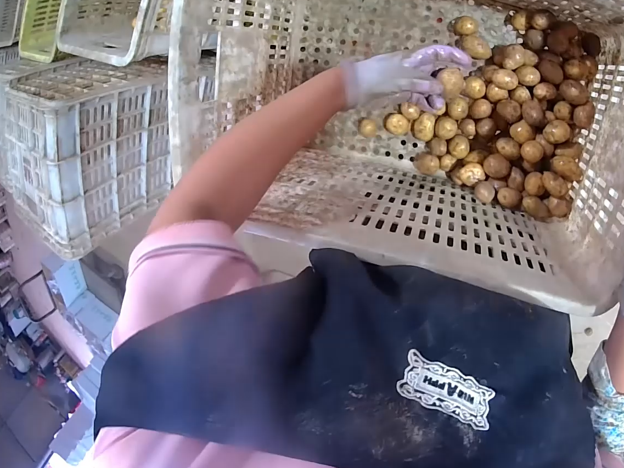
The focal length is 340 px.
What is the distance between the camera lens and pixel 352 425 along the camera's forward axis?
0.481 feet

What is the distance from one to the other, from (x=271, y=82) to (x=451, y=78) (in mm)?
285

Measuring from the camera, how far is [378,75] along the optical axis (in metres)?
0.336

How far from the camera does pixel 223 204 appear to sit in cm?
31.5

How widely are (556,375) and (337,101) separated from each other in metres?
0.346

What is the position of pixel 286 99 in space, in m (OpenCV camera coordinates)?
(-0.031, -0.142, 0.335)

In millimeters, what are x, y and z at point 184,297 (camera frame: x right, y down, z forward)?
(-79, 36, 192)

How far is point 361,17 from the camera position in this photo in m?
0.465

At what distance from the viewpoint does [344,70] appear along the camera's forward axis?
0.347 m

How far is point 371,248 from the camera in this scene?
13.22 inches

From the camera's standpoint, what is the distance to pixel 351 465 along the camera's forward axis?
0.132 m

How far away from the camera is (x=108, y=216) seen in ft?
1.862

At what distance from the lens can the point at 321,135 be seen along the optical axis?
0.588 m

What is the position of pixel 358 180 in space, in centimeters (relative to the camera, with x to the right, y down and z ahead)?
(6.6, -7.8, 48.7)
